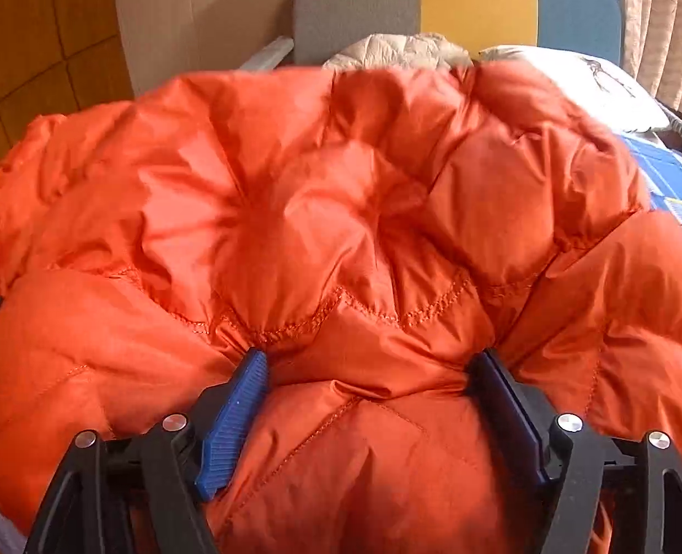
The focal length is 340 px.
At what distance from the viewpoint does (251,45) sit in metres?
1.120

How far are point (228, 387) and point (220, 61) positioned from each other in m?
1.523

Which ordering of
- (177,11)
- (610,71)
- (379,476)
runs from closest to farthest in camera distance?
(379,476)
(610,71)
(177,11)

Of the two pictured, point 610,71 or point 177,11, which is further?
point 177,11

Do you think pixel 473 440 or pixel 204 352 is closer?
pixel 473 440

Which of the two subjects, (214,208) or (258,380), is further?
(214,208)

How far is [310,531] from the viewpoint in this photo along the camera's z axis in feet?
0.204

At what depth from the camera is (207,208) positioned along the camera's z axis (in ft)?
0.405

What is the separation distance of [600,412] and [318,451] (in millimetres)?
84

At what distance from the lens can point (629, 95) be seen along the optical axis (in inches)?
21.36

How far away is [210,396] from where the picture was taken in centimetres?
8.4

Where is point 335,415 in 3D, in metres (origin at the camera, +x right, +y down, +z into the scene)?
(-0.002, 0.040, 0.092)

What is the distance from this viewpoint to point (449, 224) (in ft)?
0.369

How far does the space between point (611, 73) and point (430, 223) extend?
97.6 centimetres

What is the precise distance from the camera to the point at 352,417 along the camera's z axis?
0.089 meters

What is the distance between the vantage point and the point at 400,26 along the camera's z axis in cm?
78.5

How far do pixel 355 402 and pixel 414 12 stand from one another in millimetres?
1061

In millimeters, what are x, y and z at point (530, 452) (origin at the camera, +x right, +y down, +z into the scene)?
(42, 41, 62)

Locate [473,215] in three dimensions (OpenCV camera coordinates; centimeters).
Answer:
(4.6, -2.2, 11.1)

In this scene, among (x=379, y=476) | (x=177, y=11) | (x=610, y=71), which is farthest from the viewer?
(x=177, y=11)

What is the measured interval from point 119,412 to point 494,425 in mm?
114

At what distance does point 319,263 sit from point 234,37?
1.454m

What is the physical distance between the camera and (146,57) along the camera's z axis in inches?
44.67
